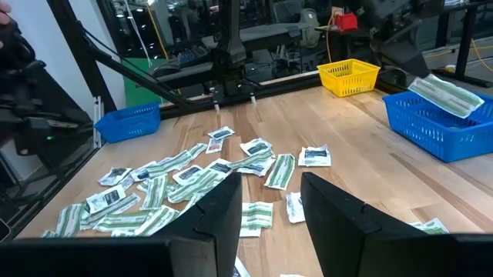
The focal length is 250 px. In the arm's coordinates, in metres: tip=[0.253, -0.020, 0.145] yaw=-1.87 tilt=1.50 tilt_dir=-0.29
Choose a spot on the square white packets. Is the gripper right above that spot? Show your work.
Square white packets: at (315, 156)
Going straight down, the gripper lands: below the image
Error right in the image ~ 0.067 m
Error up in the image ~ 0.268 m
Image right, in the arm's axes = (cos(yaw), sin(yaw)) = (cos(-1.87), sin(-1.87)) = (-0.295, -0.956)
Image up, in the arm's axes = (-sin(yaw), cos(yaw)) = (0.956, -0.295)
Move = error right * image right + error up * image up = 0.067 * (-0.295, -0.956) + 0.268 * (0.956, -0.295) = (0.236, -0.143) m
Goal = tip + move = (0.253, -0.020) + (0.236, -0.143) = (0.489, -0.163) m
Distance to move = sqrt(0.236**2 + (-0.143)**2) = 0.276 m
Lined up (within 0.02 m)? 0.276 >= 0.02, so no
